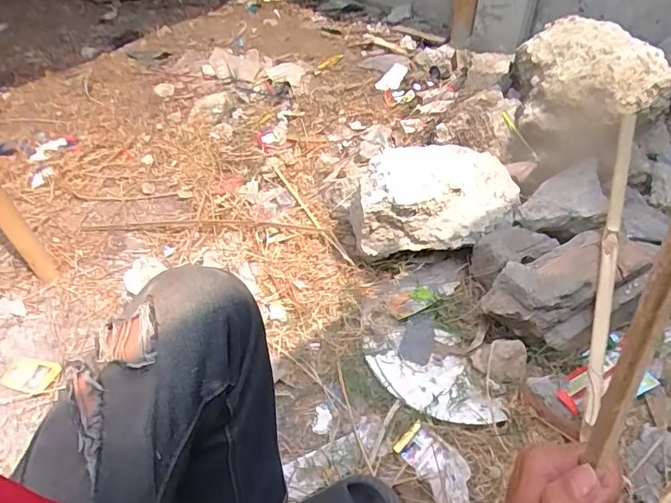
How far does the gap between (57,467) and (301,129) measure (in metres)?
1.159

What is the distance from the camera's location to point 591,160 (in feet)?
3.326

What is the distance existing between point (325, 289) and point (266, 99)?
2.407 feet

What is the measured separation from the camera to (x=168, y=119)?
4.811ft

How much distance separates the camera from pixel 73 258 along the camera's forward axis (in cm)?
111.4

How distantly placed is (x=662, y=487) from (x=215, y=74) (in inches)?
63.62

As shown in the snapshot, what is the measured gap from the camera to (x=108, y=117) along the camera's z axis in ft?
4.813

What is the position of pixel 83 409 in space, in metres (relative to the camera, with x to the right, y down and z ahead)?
(-0.213, 0.133, 0.413)

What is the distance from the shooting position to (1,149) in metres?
1.352

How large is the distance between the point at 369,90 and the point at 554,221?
79.4 cm

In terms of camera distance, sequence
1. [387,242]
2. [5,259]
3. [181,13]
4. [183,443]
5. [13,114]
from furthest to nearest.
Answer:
1. [181,13]
2. [13,114]
3. [5,259]
4. [387,242]
5. [183,443]

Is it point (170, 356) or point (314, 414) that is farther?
point (314, 414)

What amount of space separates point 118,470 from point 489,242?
74.6 centimetres

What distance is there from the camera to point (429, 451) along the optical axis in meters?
0.817

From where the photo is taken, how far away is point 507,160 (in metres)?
1.232

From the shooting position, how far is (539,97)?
116.8 cm

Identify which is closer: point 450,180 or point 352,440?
point 352,440

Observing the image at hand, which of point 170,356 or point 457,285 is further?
point 457,285

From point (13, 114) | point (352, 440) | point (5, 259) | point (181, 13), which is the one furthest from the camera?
point (181, 13)

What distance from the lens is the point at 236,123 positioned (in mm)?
1456

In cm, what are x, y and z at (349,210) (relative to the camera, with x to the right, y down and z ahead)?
(3.3, -9.4, 111.5)

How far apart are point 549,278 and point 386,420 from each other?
1.238ft

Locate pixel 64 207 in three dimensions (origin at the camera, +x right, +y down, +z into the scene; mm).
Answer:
(-679, -109, 1225)
